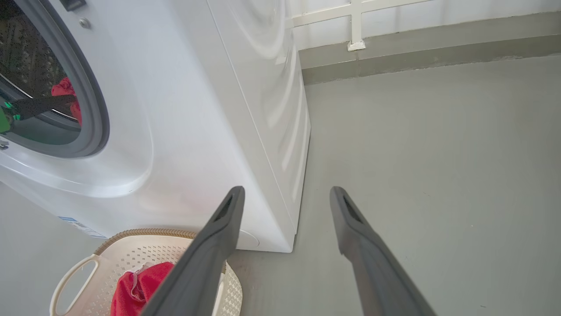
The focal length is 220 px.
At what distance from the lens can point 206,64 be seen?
0.182m

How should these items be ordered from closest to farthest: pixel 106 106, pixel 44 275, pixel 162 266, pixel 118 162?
pixel 106 106
pixel 118 162
pixel 162 266
pixel 44 275

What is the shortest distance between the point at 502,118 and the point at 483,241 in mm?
392

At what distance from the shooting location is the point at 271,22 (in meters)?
0.353

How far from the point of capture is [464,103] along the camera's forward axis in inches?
24.90

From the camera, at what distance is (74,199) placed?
41.5 cm

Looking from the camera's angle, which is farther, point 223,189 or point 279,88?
point 279,88

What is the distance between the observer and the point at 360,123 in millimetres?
688

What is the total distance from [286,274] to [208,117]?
346 millimetres

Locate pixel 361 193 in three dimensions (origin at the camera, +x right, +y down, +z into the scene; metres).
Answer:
(0.195, 0.086, 0.505)

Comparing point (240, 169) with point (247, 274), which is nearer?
point (240, 169)

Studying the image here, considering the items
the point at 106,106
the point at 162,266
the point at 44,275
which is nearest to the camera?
the point at 106,106

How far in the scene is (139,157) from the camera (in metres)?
0.307

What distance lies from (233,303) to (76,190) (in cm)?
35.6

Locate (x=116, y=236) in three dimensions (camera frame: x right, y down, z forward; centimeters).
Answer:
(-31.5, 15.4, 40.9)

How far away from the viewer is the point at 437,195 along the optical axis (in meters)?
0.452

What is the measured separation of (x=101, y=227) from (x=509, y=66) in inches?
53.82

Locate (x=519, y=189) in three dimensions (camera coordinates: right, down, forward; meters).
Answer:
(0.484, 0.066, 0.410)

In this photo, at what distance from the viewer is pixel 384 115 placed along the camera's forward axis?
689 mm

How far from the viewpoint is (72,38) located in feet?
0.643

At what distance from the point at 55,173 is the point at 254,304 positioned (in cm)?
44.5

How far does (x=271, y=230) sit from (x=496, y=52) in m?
1.059

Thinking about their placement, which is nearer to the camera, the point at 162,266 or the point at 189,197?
the point at 189,197
